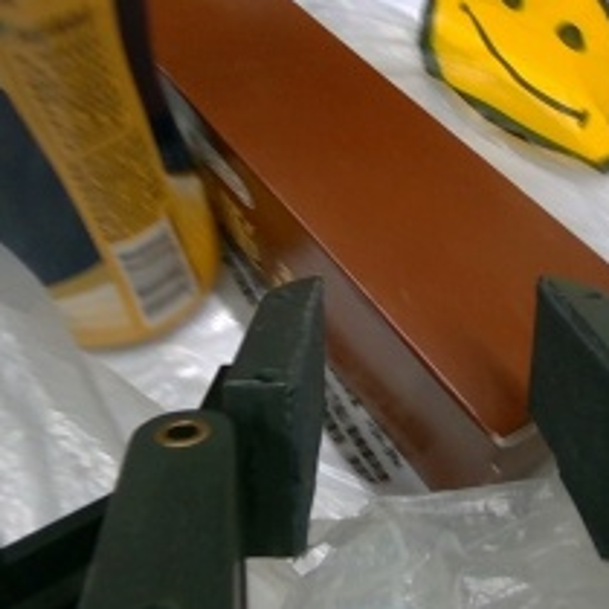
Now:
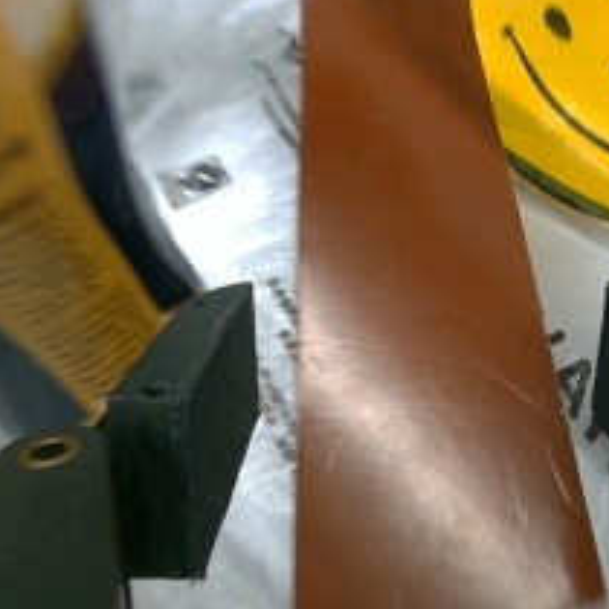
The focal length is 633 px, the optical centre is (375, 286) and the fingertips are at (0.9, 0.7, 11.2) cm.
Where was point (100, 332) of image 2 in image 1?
[119, 172]
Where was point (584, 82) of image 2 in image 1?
[531, 46]
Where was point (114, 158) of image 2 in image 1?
out of view
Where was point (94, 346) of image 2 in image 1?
[112, 185]
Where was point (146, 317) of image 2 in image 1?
[156, 171]
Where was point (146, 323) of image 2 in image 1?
[156, 177]
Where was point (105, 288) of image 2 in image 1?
[128, 130]
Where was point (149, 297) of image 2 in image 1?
[157, 151]
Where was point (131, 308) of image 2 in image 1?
[146, 158]
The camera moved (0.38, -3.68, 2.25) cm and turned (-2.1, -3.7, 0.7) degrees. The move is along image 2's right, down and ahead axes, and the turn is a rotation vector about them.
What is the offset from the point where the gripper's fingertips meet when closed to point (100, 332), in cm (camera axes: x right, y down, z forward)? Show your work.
Same point in image 1: (119, 172)
Lens distortion: small
With the camera's turn undone = (119, 172) rotated by (2.1, 3.7, -0.7) degrees = (162, 154)
Parallax in y = 154 - 332 = -178 px
Pixels from centre = 154 - 286 = -132 px
Depth = (focal length * move down - pixels from centre * move ahead) / parallax = (633 * (-3.68) - (-132) * 2.25) / (-178) = (-2329.44 - (-297)) / (-178) = -2032.44 / (-178) = 11.4 cm
Right of the camera = (x - centre x) * depth / focal length = (100 - 375) * 11.4 / 633 = -5.0 cm
Down from the camera = (y - centre y) * depth / focal length = (332 - 286) * 11.4 / 633 = 0.8 cm
From the fingertips = (right, down, depth) - fingertips = (-5.0, 0.8, 11.4) - (0.9, 0.7, 11.2) = (-5.9, 0.1, 0.2) cm
Between the fingers? no
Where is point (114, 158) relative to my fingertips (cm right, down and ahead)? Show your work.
Same point in image 1: out of view, so can't triangulate
Depth by eye ≈ 10.1 cm
Right of the camera = (x - centre x) * depth / focal length = (114 - 375) * 10.1 / 633 = -4.2 cm
Down from the camera = (y - centre y) * depth / focal length = (158 - 286) * 10.1 / 633 = -2.0 cm
From the fingertips = (right, down, depth) - fingertips = (-4.2, -2.0, 10.1) - (0.9, 0.7, 11.2) = (-5.1, -2.7, -1.1) cm
Between the fingers? no
